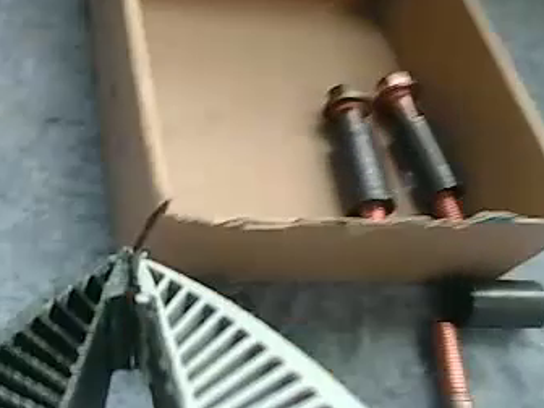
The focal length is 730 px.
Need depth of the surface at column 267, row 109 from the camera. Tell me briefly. Estimated at 11.9 inches.
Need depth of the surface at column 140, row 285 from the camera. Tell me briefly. Estimated at 4.7 inches.
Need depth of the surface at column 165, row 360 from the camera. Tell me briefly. Estimated at 4.2 inches.
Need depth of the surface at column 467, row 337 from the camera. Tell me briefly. Estimated at 11.0 inches.
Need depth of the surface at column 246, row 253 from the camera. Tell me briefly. Estimated at 9.1 inches.
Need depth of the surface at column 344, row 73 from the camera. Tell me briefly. Estimated at 13.0 inches.
